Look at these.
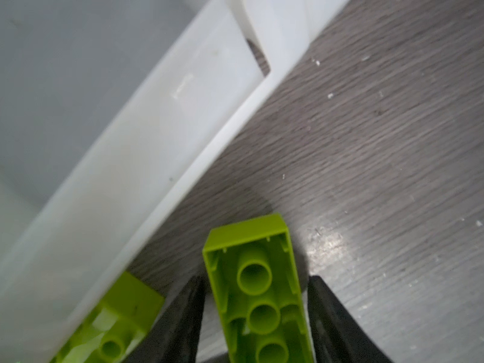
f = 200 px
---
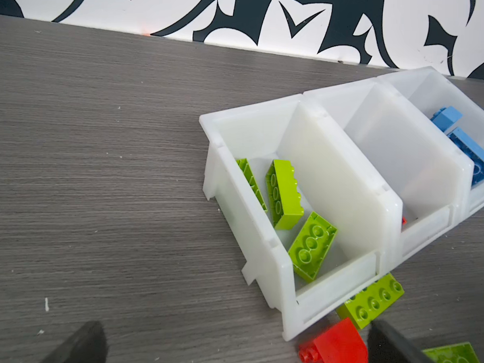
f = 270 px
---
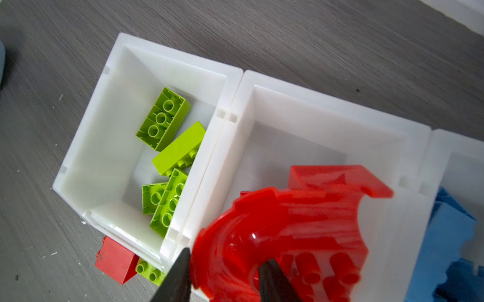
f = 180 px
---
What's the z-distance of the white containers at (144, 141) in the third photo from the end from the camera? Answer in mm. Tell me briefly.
49 millimeters from the camera.
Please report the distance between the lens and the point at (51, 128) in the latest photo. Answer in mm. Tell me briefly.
Around 239 millimeters.
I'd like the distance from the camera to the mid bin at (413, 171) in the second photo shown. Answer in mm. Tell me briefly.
327 millimeters.
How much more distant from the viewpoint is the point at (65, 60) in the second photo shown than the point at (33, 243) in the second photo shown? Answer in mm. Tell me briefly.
Close to 132 millimeters.
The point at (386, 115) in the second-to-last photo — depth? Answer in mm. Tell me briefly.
Roughly 337 millimeters.
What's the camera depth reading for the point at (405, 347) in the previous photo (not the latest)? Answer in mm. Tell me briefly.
Depth: 79 millimeters.
